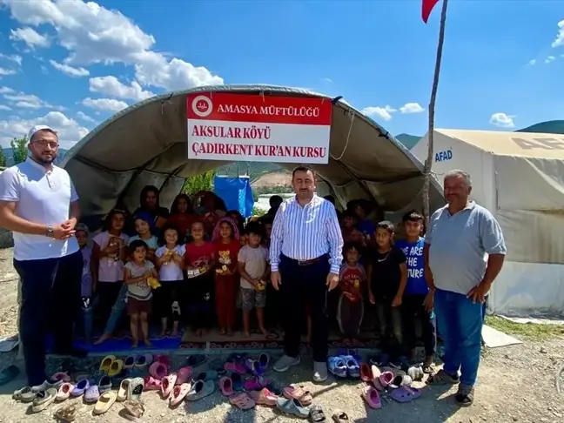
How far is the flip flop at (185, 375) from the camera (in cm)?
376.1
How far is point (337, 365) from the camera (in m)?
3.88
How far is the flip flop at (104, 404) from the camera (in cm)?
330.9
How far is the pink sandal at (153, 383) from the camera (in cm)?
362.1
